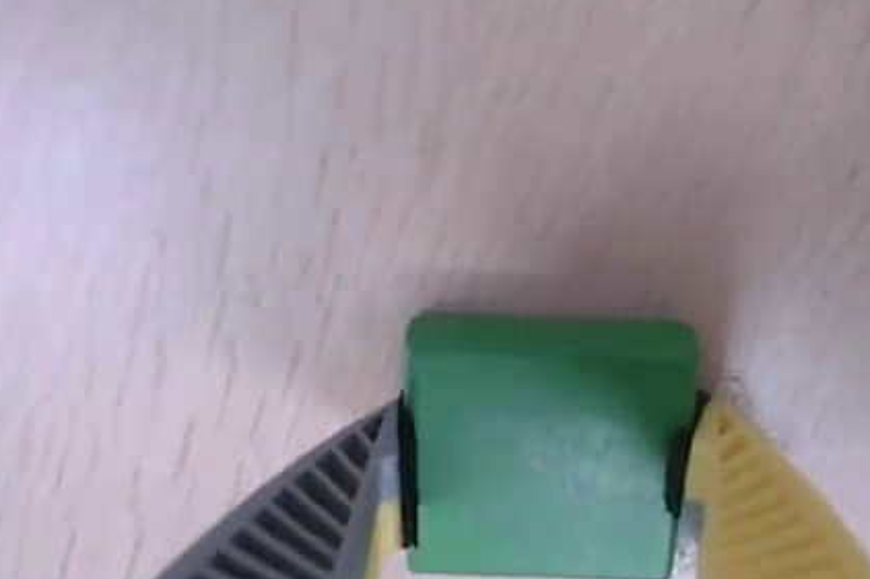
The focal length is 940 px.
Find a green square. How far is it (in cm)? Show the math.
Pixel: (547, 421)
Opposite edges: (418, 443), (669, 451)
Apparent span = sqrt((669 - 418)**2 + (451 - 443)**2) = 251 px
Real span ~ 3.1 cm
Depth = focal length * real span / apparent span = 940 * 3.1 / 251 = 11.6 cm
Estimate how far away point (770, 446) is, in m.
0.11
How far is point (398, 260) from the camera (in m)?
0.10
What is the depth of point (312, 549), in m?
0.10
